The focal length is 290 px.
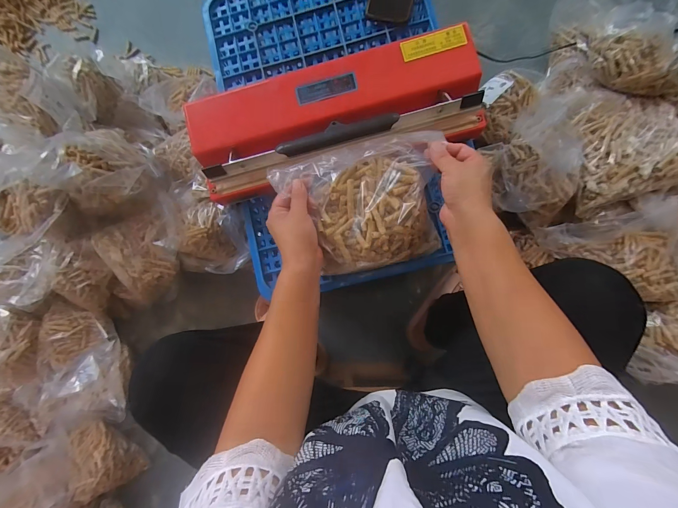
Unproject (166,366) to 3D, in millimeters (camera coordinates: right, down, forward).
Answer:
(-242, 159, 406)

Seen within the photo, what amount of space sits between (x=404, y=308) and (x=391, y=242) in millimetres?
414

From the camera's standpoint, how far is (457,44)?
0.400 meters

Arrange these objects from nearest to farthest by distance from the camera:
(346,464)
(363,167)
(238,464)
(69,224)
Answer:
(346,464)
(238,464)
(363,167)
(69,224)

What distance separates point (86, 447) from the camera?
2.307 ft

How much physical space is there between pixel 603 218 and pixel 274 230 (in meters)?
0.675

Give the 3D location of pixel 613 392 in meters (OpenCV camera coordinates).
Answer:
(0.235, 0.119, 0.248)

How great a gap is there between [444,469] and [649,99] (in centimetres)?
83.7

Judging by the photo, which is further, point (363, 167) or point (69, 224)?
point (69, 224)

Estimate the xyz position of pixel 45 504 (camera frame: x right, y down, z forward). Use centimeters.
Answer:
(-64.0, 54.7, 63.0)

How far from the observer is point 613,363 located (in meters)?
0.337

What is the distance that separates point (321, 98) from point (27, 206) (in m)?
0.606

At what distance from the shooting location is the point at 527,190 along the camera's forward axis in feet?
2.005

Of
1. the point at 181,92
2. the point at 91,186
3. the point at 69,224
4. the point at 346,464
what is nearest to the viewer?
the point at 346,464

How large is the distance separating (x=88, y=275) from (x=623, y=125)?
119.9 cm

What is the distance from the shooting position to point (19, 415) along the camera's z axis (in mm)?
705

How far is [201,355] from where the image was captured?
433mm

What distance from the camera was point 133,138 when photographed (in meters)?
0.752

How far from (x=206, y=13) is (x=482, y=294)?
67.7 centimetres

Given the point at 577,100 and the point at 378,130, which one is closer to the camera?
the point at 378,130

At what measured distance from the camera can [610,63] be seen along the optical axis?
0.571 metres

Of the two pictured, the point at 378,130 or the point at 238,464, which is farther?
the point at 378,130

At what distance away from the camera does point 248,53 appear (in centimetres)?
53.0
